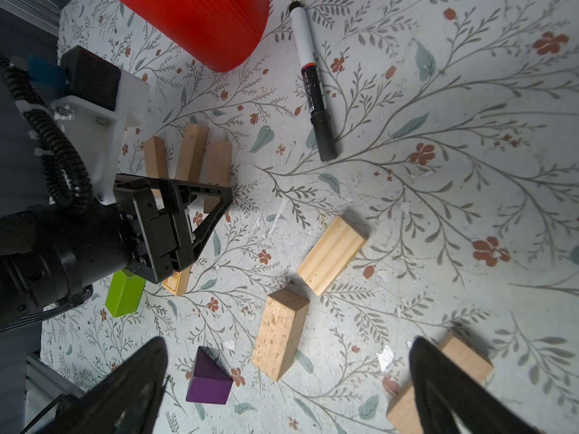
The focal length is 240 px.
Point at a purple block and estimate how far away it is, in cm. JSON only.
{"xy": [211, 382], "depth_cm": 25.0}
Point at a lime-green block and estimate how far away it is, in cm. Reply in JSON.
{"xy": [126, 288], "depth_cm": 32.0}
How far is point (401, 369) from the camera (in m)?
0.182
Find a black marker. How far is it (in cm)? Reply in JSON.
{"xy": [312, 82], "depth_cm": 21.2}
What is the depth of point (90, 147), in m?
0.169
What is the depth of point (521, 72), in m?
0.157
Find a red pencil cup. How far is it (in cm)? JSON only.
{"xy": [218, 29], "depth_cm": 23.2}
